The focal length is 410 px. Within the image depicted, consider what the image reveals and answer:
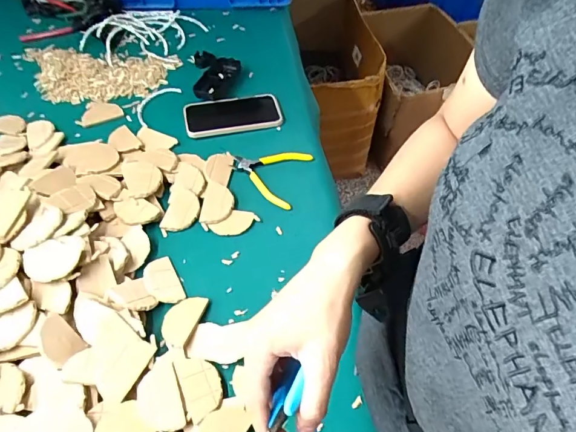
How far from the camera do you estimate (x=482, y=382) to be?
0.715 ft

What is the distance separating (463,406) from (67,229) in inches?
18.55

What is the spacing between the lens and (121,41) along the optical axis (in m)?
0.813

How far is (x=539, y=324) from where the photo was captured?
0.569 ft

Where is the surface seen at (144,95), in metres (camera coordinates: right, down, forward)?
(-0.261, -0.219, 0.738)

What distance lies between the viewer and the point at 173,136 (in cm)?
67.4

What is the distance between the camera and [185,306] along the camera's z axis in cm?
51.2

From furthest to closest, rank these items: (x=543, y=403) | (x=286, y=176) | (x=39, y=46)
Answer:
(x=39, y=46) > (x=286, y=176) > (x=543, y=403)

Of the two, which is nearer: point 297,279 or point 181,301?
point 297,279

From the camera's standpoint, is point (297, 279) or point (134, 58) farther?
point (134, 58)

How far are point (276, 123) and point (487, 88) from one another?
445 mm

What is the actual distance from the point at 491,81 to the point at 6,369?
523mm

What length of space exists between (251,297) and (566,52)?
432mm

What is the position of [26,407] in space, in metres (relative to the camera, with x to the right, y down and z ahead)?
(-0.264, 0.193, 0.411)

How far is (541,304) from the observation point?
6.84 inches

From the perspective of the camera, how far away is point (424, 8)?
4.947ft

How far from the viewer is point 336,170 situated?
1.420m

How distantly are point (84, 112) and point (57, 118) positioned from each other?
0.144ft

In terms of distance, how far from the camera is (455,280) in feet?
0.722

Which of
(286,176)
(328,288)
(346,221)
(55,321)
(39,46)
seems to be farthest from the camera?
(39,46)

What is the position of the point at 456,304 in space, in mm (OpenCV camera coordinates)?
(94, 49, 226)

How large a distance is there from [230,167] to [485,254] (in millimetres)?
482

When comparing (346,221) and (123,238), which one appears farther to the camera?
(123,238)
